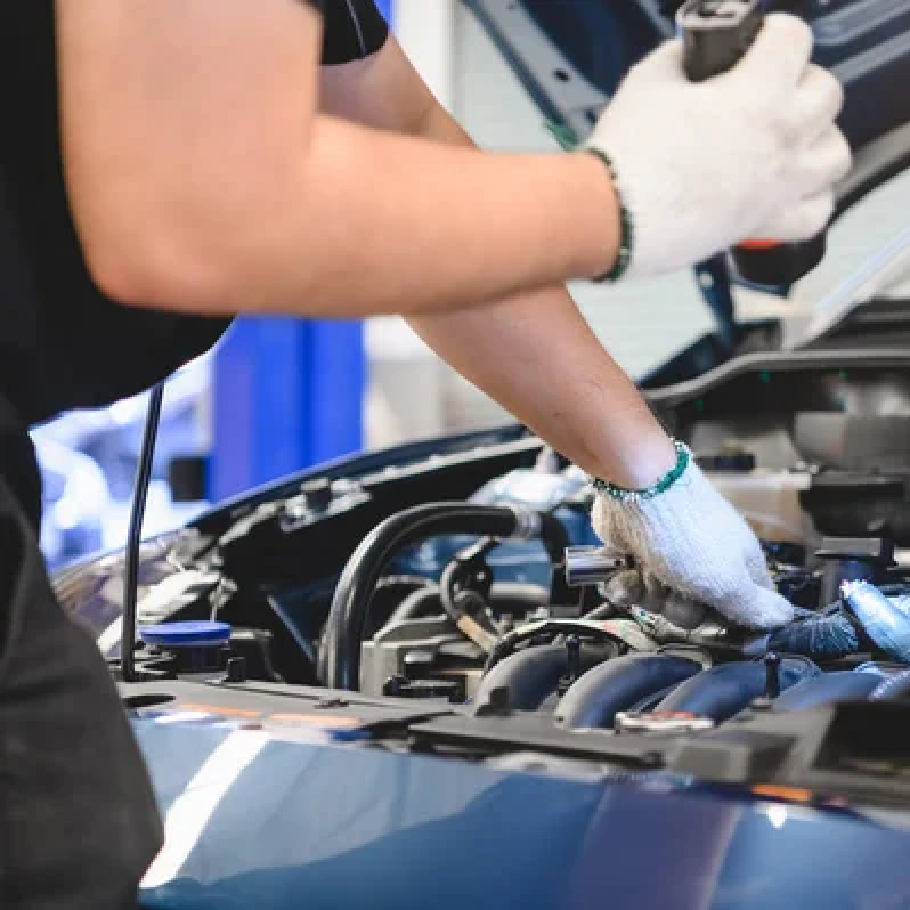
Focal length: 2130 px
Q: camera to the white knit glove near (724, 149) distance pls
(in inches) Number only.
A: 41.8
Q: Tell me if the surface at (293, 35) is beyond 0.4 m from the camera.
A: yes
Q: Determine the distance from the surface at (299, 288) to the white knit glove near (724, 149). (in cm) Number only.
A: 22.3
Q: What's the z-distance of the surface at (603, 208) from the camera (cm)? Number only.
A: 104.3
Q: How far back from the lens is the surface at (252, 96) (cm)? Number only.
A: 96.7
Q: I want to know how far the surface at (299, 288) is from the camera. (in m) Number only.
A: 0.996
